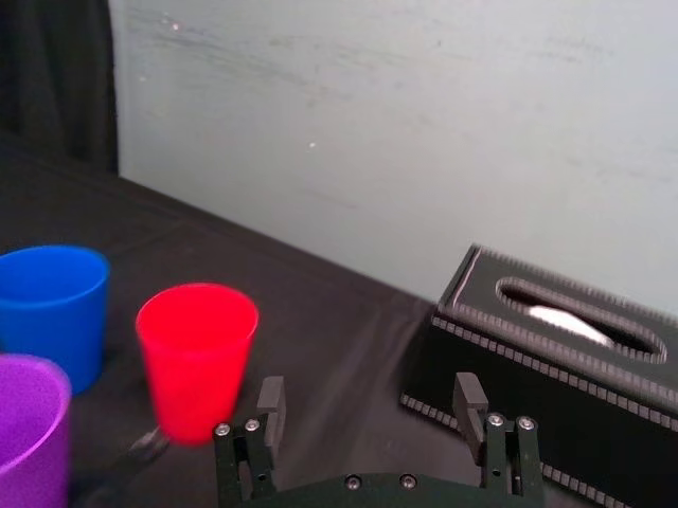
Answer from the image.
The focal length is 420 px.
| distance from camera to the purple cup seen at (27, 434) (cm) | 20.3 |
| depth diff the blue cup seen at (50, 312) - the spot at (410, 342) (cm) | -16.7 |
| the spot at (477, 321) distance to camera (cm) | 26.2 |
